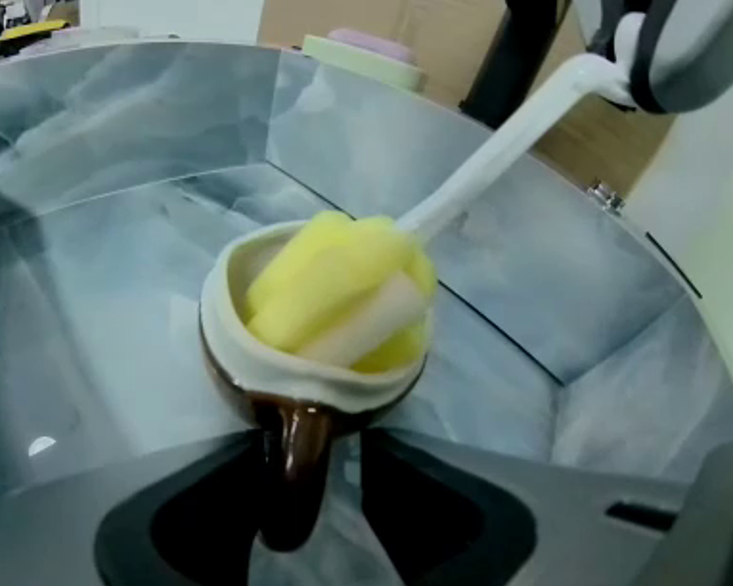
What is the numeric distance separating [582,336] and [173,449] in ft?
0.93

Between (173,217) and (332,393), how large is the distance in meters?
0.21

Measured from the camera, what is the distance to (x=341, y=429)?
9.7cm

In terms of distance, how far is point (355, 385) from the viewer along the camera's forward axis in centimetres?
9.4

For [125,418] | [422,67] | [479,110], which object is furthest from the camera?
[422,67]

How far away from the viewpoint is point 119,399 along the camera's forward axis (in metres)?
0.10

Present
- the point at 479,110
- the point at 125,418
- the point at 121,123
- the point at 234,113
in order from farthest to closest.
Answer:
1. the point at 234,113
2. the point at 479,110
3. the point at 121,123
4. the point at 125,418

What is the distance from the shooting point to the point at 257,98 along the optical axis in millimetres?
257

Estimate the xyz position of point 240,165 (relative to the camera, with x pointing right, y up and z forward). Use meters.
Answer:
(-0.143, 0.150, 0.298)

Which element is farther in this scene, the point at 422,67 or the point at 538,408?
the point at 422,67

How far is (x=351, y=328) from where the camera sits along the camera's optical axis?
9.3cm

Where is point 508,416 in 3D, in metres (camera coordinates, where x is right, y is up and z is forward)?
(0.104, -0.088, 0.194)

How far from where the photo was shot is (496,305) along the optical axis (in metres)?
0.25

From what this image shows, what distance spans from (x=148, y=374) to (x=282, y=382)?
88 millimetres

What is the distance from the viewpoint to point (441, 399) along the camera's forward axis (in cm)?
18.2

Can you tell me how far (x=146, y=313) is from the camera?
13.8 cm

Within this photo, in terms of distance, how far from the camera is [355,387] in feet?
0.31

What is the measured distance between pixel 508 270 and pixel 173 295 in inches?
9.67

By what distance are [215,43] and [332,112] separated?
0.12 meters

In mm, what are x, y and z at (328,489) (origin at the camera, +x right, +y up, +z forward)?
(-15, -93, 120)

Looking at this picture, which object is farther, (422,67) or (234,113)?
(422,67)

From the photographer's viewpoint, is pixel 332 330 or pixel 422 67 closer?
pixel 332 330

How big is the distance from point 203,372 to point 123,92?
0.22m
